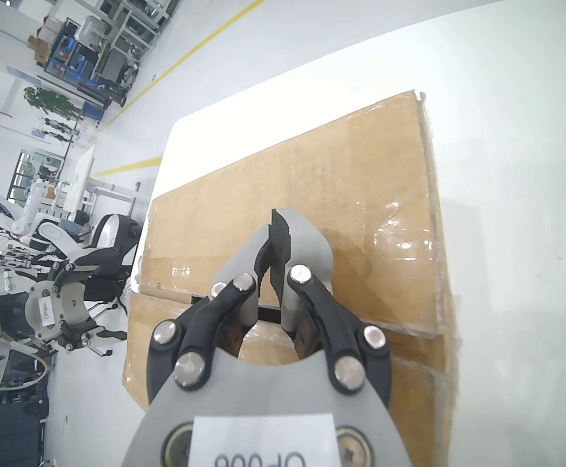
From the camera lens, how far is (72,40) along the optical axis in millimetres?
4170

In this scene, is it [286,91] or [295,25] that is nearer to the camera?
[286,91]

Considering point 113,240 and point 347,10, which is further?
point 113,240

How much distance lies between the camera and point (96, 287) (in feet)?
6.059

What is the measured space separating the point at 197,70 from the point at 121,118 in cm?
258.8

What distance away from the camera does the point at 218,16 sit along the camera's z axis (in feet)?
7.498

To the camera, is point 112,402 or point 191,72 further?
point 191,72

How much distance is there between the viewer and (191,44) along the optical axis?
2591 mm

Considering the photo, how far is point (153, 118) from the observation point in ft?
9.037

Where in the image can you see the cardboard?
(353, 198)

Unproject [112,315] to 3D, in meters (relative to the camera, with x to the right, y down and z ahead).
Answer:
(-1.800, 1.025, 2.210)

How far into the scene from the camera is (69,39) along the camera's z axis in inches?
162.53

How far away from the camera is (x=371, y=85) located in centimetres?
29.6

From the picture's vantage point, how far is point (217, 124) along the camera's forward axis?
0.543 m

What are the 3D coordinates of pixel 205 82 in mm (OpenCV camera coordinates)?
(-718, -1408, 2074)

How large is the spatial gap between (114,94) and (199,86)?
11.472 ft

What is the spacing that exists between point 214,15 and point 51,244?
2984 millimetres

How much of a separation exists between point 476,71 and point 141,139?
3.518 metres
